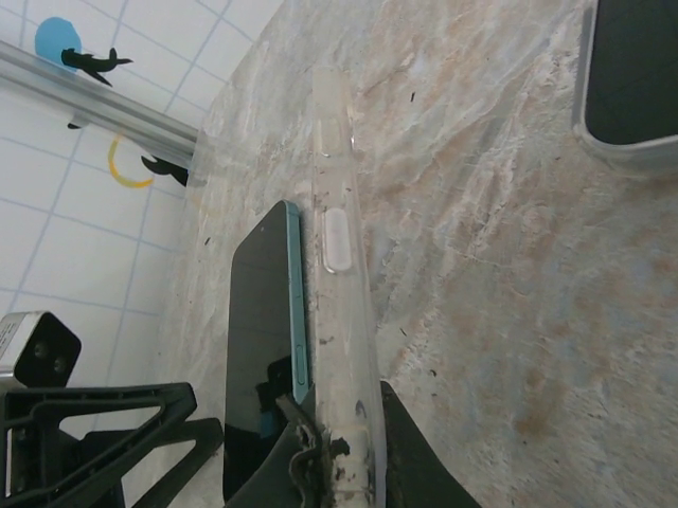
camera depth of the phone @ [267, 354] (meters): 0.197
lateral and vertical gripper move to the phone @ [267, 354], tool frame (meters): left 0.039 / down 0.056
